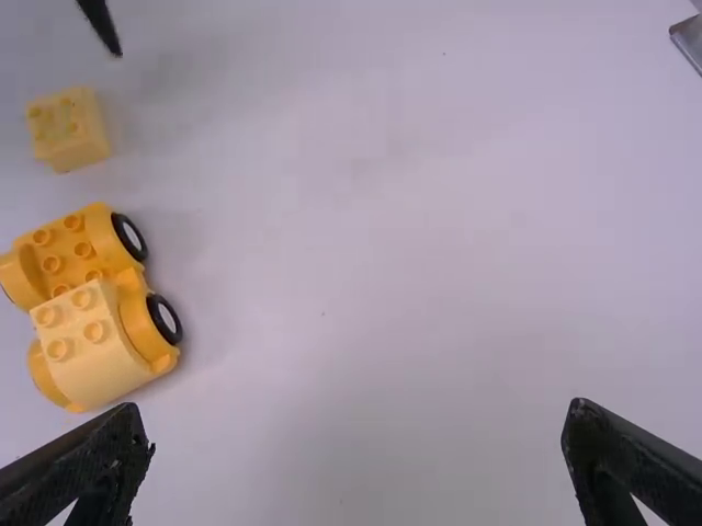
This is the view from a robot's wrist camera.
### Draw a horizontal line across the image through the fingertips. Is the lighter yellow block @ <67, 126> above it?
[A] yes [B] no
A

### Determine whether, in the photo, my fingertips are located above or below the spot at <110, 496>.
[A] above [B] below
A

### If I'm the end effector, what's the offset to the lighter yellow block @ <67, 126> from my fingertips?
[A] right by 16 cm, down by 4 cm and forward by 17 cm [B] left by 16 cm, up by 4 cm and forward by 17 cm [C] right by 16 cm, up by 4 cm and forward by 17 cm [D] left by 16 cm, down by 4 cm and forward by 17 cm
B

